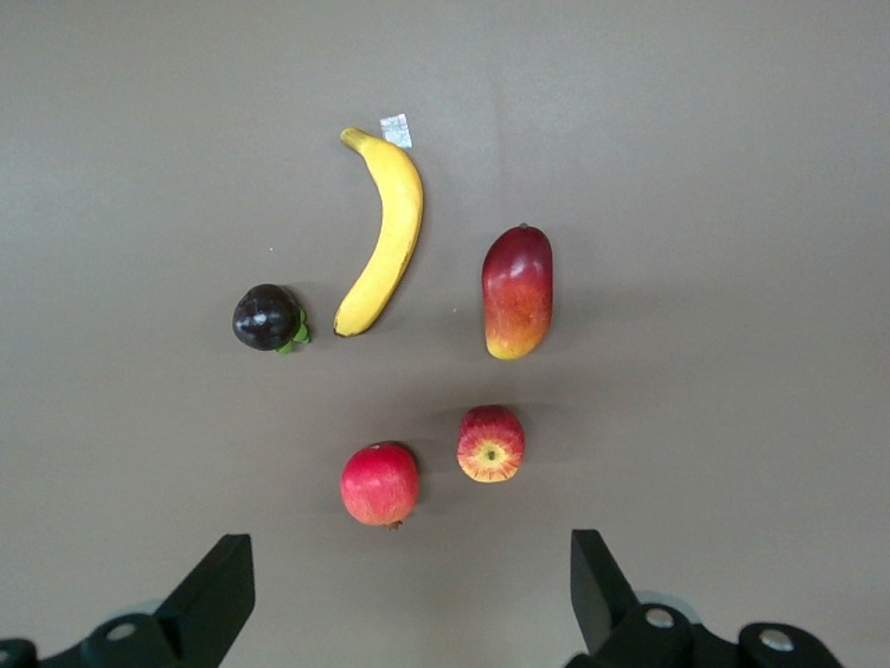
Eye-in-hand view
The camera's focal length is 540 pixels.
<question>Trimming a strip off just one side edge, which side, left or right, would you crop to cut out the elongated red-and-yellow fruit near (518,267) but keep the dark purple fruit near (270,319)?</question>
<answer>right</answer>
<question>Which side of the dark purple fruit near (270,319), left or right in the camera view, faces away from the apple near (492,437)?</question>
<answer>left</answer>
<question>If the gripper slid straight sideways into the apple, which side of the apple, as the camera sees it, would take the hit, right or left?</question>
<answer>left</answer>
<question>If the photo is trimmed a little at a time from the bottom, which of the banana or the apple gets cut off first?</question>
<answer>the apple</answer>
